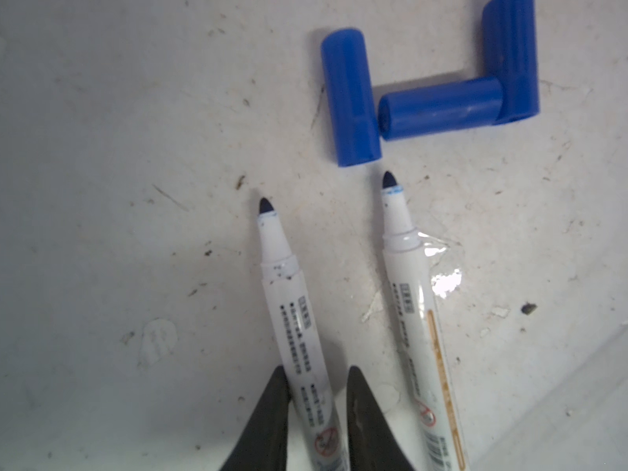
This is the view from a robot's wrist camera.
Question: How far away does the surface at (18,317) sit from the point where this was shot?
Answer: approx. 8.9 cm

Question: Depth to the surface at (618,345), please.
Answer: approx. 10.7 cm

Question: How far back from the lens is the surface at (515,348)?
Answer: approx. 10.4 cm

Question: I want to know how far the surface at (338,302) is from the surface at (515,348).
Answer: approx. 7.4 cm

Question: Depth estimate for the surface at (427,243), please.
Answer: approx. 9.5 cm

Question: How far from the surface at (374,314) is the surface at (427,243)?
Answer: approx. 3.1 cm

